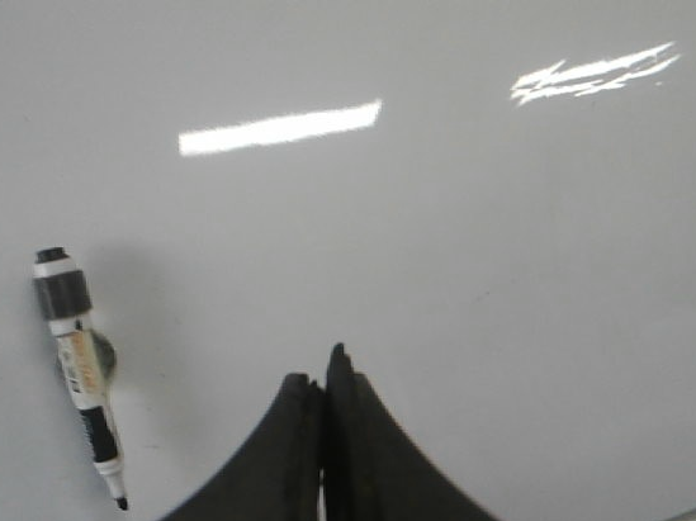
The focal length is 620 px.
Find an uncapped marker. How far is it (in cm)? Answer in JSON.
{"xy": [81, 359], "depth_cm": 31.5}
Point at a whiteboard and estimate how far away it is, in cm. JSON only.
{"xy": [492, 280], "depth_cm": 39.8}
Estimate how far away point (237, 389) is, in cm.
36.7
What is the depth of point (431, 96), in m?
0.375
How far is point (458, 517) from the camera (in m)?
0.072
